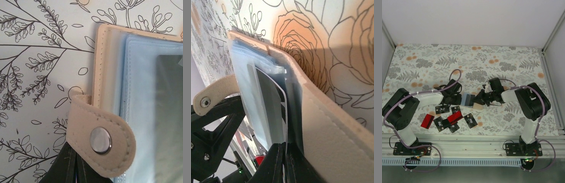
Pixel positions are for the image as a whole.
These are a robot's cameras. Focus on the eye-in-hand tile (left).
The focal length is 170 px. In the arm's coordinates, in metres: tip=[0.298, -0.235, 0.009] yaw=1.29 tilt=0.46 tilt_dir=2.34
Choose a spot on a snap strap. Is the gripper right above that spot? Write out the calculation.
Snap strap: pixel (101, 140)
Going straight down, the gripper lands at: (76, 149)
Error right in the picture: about 0.000 m
Error up in the picture: about 0.018 m
Picture right, in the arm's axes = (cos(yaw), sin(yaw)) = (cos(1.29), sin(1.29)) = (0.277, 0.961)
Picture up, in the arm's axes = (-sin(yaw), cos(yaw)) = (-0.961, 0.277)
Move = error right * picture right + error up * picture up = 0.000 * (0.277, 0.961) + 0.018 * (-0.961, 0.277) = (-0.017, 0.005) m
New position = tip + move = (0.298, -0.235) + (-0.017, 0.005) = (0.281, -0.230) m
Distance to move = sqrt((-0.017)^2 + 0.005^2) = 0.018 m
Lined up (within 0.02 m)? 0.018 < 0.02, so yes
